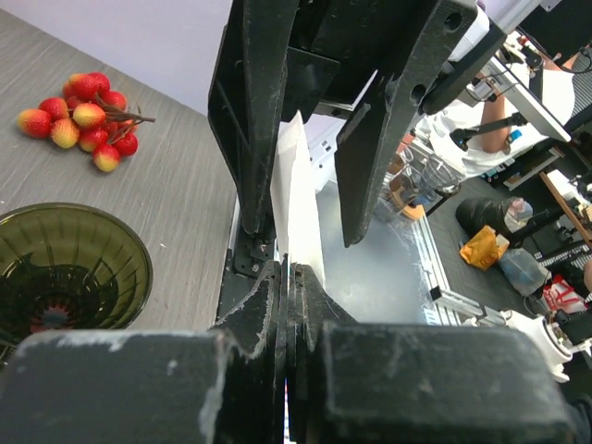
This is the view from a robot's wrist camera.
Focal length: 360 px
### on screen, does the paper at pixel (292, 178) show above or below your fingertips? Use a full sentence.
In the image, the paper at pixel (292, 178) is above the fingertips.

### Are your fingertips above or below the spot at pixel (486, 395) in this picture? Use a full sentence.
The fingertips appear above the spot at pixel (486, 395) in the picture.

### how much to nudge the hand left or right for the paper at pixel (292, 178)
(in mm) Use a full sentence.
Centering the tool tip on the paper at pixel (292, 178) calls for a sideways translation of 2 millimetres right.

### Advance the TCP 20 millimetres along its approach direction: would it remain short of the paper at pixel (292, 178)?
yes

